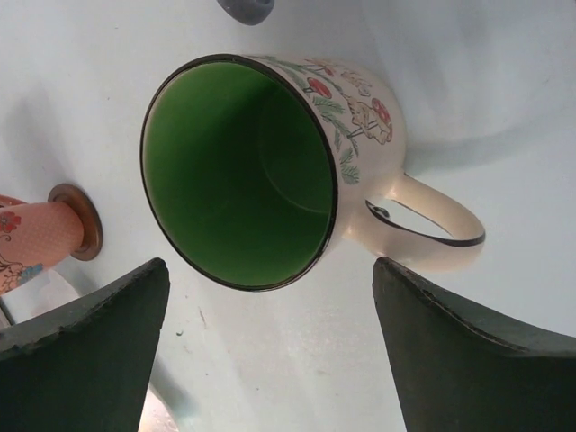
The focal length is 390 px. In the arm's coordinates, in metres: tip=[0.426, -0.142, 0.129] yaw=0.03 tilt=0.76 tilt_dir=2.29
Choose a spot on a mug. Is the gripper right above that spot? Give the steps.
Mug: pixel (5, 242)
Spot straight below the gripper: (370, 191)
Offset right in the image ≈ -0.299 m
Offset up in the image ≈ -0.064 m
Image right, in the arm's axes = (cos(yaw), sin(yaw)) = (cos(0.03), sin(0.03)) = (1.000, 0.030)
Image up, in the arm's axes = (-sin(yaw), cos(yaw)) = (-0.030, 1.000)
Move = offset right · image right + offset up · image up = -0.299 · (1.000, 0.030) + (-0.064) · (-0.030, 1.000) = (-0.297, -0.073) m
Target = tip + move = (0.426, -0.142) + (-0.297, -0.073) = (0.129, -0.215) m
Distance to move = √((-0.297)² + (-0.073)²) = 0.306 m
Lined up (within 0.02 m)? 0.306 ≥ 0.02, so no
